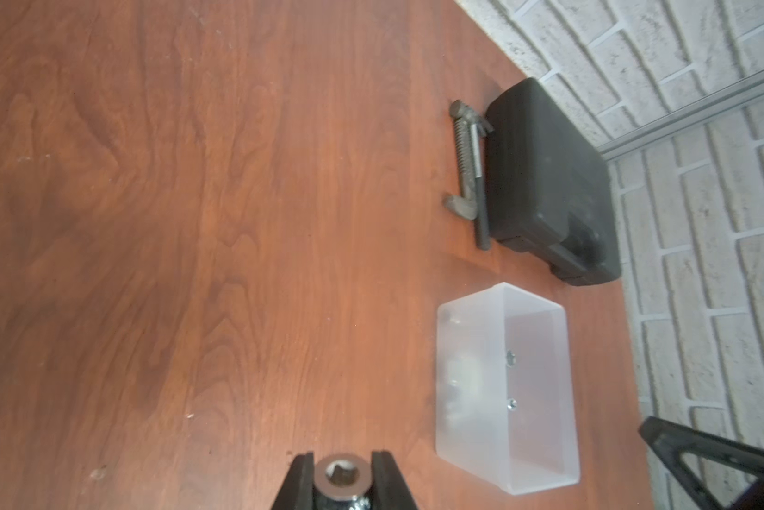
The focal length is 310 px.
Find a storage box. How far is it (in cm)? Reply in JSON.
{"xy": [504, 412], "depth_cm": 22.6}
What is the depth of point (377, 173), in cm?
29.4
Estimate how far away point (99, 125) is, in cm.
17.6
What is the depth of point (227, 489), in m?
0.182
